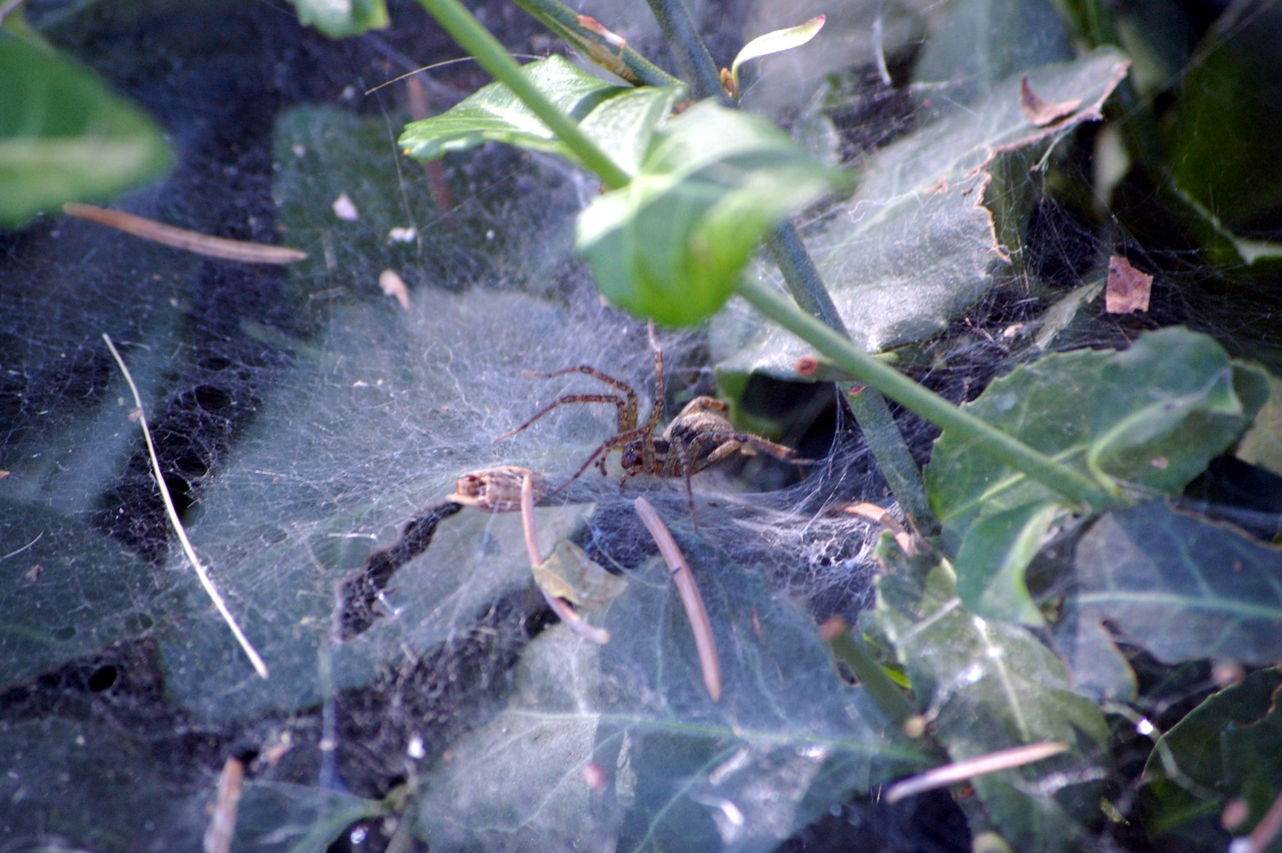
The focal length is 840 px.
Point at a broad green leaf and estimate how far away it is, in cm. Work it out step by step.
Location: (664, 732)
Edge pixels: (426, 781), (860, 693)
Size in the image = √((860 − 426)² + (781 − 693)²) = 443 px
Physical size ≈ 4.5 cm
Distance from the camera = focal length × physical size / size in the image = 840 × 4.5 / 443 = 8.5 cm
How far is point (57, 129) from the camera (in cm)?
5.1
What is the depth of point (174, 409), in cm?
11.4
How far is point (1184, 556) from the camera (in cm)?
6.7
